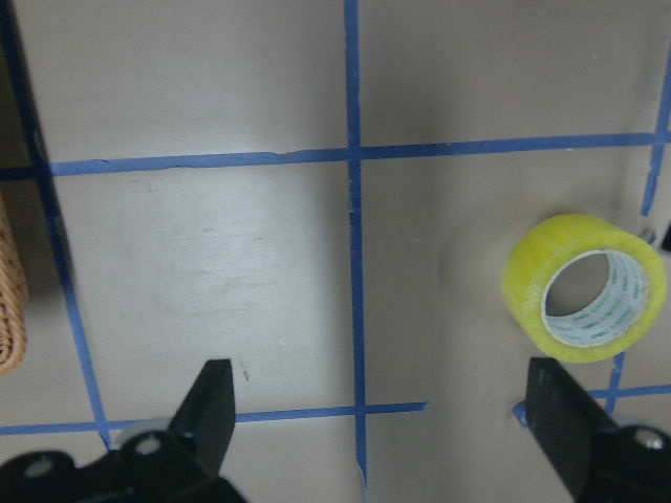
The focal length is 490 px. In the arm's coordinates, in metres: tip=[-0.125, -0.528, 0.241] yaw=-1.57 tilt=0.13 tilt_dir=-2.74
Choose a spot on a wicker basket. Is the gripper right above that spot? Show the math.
Wicker basket: pixel (13, 278)
Going straight down, the gripper lands at: (349, 202)
Gap right in the image ≈ -0.241 m
Gap up in the image ≈ -0.038 m
Image right, in the arm's axes = (cos(yaw), sin(yaw)) = (cos(-1.57), sin(-1.57)) = (0.001, -1.000)
Image up, in the arm's axes = (-sin(yaw), cos(yaw)) = (1.000, 0.001)
Move = gap right × image right + gap up × image up = -0.241 × (0.001, -1.000) + (-0.038) × (1.000, 0.001) = (-0.038, 0.241) m
Goal = tip + move = (-0.125, -0.528) + (-0.038, 0.241) = (-0.163, -0.287) m
Distance to move = √((-0.038)² + 0.241²) = 0.244 m
Lined up (within 0.02 m)? 0.244 ≥ 0.02, so no
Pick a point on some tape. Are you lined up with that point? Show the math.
Tape: pixel (598, 332)
Going straight down, the gripper lands at: (349, 202)
Gap right in the image ≈ 0.203 m
Gap up in the image ≈ -0.108 m
Image right, in the arm's axes = (cos(yaw), sin(yaw)) = (cos(-1.57), sin(-1.57)) = (0.001, -1.000)
Image up, in the arm's axes = (-sin(yaw), cos(yaw)) = (1.000, 0.001)
Move = gap right × image right + gap up × image up = 0.203 × (0.001, -1.000) + (-0.108) × (1.000, 0.001) = (-0.108, -0.203) m
Goal = tip + move = (-0.125, -0.528) + (-0.108, -0.203) = (-0.233, -0.731) m
Distance to move = √((-0.108)² + (-0.203)²) = 0.230 m
Lined up (within 0.02 m)? 0.230 ≥ 0.02, so no
